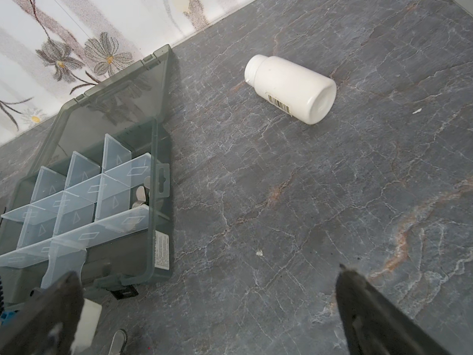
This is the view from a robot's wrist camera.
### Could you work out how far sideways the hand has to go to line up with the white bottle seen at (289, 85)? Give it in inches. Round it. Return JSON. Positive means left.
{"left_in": -3}

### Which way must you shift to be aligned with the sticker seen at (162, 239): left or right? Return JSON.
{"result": "left"}

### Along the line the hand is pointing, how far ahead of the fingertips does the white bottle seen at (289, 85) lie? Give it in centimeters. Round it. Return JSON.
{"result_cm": 21}

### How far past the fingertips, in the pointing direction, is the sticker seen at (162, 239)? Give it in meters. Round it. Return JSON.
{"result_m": 0.15}

